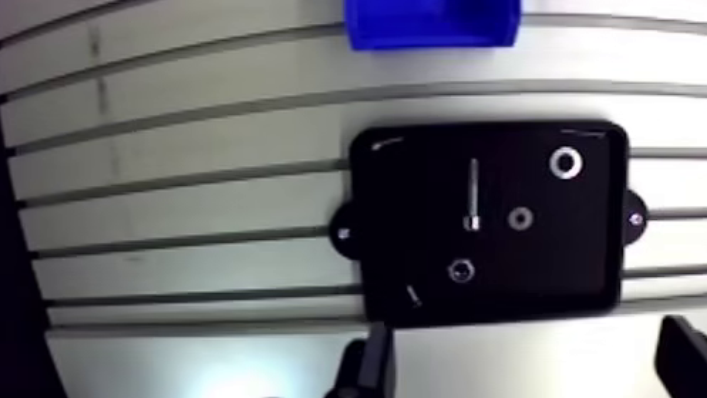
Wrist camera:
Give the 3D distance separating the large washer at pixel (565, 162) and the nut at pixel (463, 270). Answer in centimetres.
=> 11.2
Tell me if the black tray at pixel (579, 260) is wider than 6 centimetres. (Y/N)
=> Y
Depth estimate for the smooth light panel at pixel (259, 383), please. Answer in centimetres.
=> 45.0
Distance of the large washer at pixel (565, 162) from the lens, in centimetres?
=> 38.6
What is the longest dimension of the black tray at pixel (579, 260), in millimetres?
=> 239
